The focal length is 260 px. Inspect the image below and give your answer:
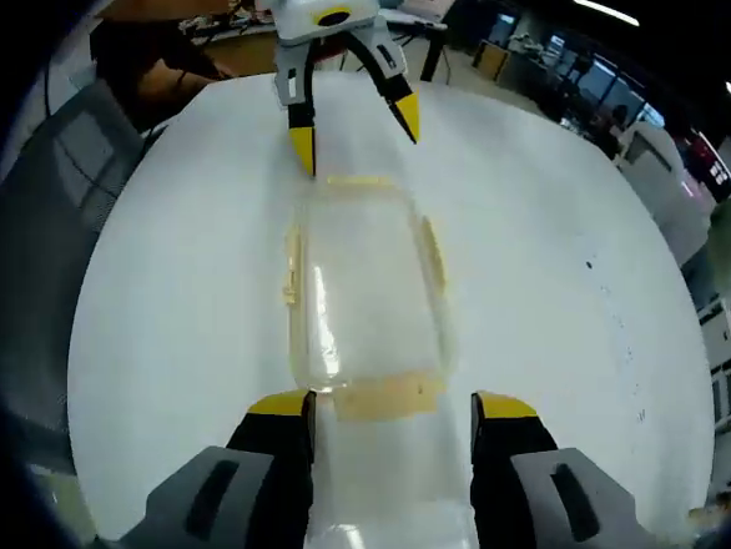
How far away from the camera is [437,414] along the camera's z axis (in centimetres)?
15.0

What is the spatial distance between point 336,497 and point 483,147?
17.19 inches

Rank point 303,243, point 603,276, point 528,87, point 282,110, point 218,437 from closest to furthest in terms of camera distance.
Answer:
1. point 218,437
2. point 303,243
3. point 603,276
4. point 282,110
5. point 528,87

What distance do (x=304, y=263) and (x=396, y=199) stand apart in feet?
0.358

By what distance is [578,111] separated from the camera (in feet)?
8.675

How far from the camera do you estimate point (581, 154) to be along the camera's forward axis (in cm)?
46.6

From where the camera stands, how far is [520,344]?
0.181 meters

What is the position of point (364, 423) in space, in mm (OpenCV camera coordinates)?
(-2, 92, 144)

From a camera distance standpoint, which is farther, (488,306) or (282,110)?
(282,110)

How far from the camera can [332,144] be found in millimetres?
282

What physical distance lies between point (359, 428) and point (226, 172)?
0.884ft

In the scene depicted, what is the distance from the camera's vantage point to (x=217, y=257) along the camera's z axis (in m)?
0.190

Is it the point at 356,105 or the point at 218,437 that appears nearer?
the point at 218,437

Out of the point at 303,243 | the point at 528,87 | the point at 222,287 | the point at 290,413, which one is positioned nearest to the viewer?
the point at 290,413

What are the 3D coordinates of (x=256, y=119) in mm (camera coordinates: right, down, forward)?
(-159, -219, 305)

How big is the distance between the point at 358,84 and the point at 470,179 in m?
0.312

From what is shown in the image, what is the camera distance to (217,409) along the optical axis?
0.135 m

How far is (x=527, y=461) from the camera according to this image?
51 mm

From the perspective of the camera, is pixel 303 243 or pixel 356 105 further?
pixel 356 105

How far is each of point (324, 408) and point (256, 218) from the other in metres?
0.162

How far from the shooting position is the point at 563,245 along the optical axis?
0.252 metres

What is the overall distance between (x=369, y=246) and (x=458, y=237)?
84 mm

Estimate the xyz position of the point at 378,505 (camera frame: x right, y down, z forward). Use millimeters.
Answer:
(4, 142, 116)
